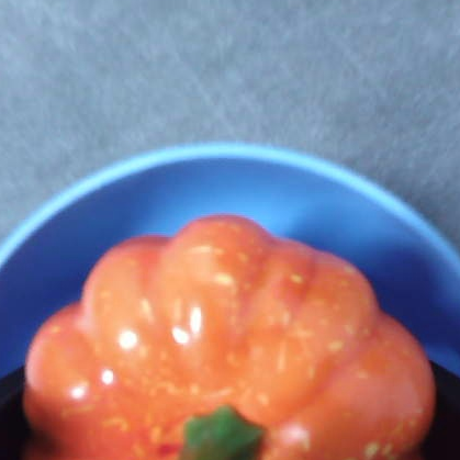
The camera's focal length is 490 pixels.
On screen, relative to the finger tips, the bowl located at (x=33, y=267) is higher.
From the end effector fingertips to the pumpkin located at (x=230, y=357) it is 4.8 cm.
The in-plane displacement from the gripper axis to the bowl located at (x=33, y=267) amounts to 5.1 cm left and 2.0 cm up.
